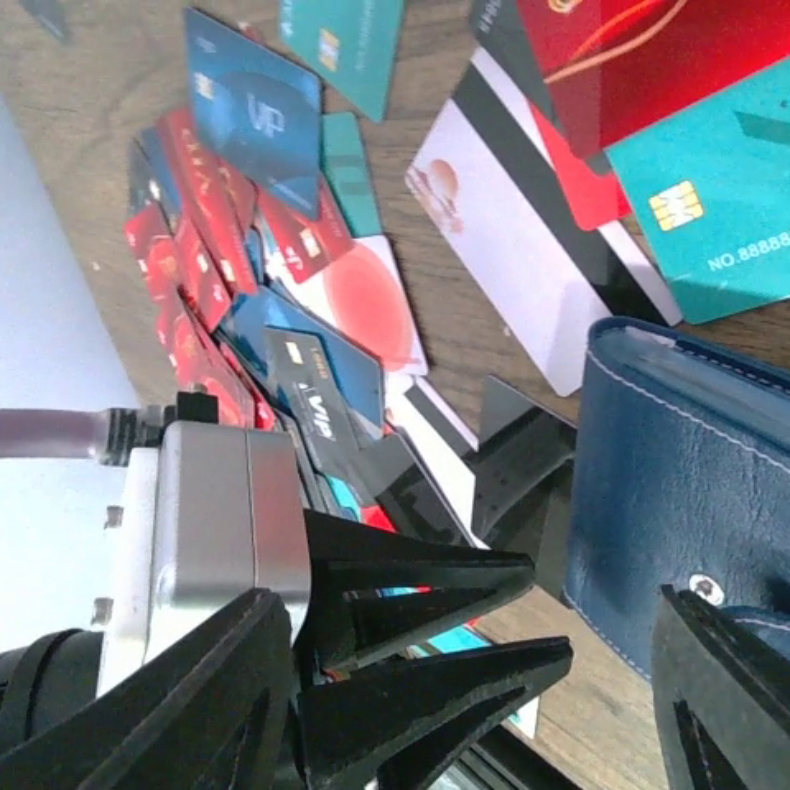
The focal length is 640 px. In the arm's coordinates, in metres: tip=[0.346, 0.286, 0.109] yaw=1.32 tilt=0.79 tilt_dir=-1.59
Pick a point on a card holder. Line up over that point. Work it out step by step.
Card holder: at (703, 497)
Going straight down, the gripper lands at: (710, 415)
Gap right in the picture ≈ 0.003 m
Gap up in the picture ≈ -0.021 m
Picture right, in the arm's axes = (cos(yaw), sin(yaw)) = (cos(1.32), sin(1.32)) = (0.248, 0.969)
Picture up, in the arm's axes = (-sin(yaw), cos(yaw)) = (-0.969, 0.248)
Move = gap right × picture right + gap up × picture up = 0.003 × (0.248, 0.969) + (-0.021) × (-0.969, 0.248) = (0.021, -0.002) m
Target = tip + move = (0.346, 0.286) + (0.021, -0.002) = (0.367, 0.284) m
Distance to move = √(0.021² + (-0.002)²) = 0.021 m
Lined up already (within 0.02 m)? 0.021 ≥ 0.02, so no
